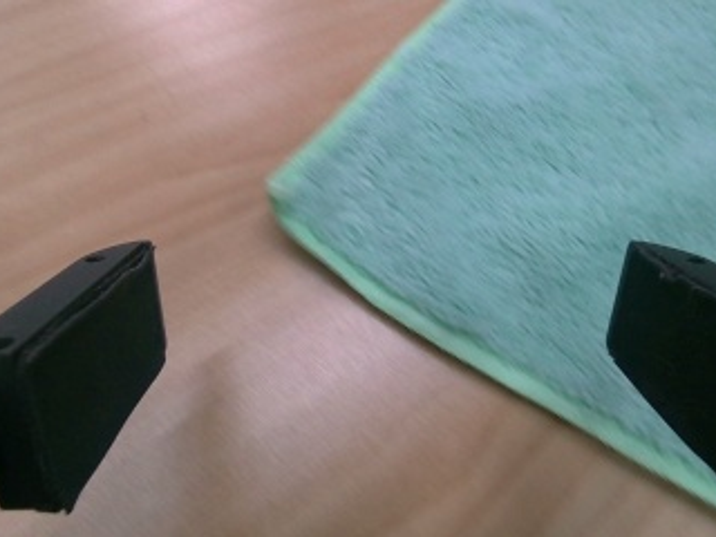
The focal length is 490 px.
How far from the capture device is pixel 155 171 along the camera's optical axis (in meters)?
0.145

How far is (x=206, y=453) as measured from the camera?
0.365 ft

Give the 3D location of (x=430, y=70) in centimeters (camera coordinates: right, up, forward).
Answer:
(2.5, 6.9, 16.9)

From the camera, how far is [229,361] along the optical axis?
0.398 feet

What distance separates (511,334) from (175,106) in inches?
4.94

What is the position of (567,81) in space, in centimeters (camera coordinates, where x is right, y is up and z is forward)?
(7.3, 6.5, 16.9)

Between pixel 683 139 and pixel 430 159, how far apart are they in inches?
3.38

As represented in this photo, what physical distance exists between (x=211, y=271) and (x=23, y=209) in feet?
0.195

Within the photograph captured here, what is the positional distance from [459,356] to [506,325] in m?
0.016

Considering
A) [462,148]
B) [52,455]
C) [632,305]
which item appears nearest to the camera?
[52,455]

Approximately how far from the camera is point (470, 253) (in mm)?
138

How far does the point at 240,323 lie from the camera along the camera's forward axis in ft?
0.412

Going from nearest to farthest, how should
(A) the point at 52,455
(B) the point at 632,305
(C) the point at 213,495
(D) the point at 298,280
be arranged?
(A) the point at 52,455 < (B) the point at 632,305 < (C) the point at 213,495 < (D) the point at 298,280

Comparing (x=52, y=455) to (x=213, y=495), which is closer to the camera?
(x=52, y=455)

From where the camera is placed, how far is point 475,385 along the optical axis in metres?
0.121

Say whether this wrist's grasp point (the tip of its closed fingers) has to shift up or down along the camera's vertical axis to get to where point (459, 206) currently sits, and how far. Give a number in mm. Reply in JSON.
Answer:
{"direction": "up", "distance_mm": 25}

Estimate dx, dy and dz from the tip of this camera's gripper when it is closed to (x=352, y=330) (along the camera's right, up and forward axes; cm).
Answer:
(-1.1, -1.0, 1.4)

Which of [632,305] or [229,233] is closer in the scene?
[632,305]

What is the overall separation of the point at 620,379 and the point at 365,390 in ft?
0.214

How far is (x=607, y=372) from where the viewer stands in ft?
0.408

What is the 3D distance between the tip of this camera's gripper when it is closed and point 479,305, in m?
0.030

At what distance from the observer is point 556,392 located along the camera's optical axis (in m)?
0.121

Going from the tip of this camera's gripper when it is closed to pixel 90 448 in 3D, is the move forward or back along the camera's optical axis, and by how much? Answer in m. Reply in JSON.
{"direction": "back", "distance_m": 0.045}

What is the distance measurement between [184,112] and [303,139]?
4.0 centimetres

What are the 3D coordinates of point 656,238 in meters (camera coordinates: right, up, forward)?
(0.088, 0.009, 0.143)

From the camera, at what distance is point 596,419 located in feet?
0.390

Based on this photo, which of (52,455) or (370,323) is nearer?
(52,455)
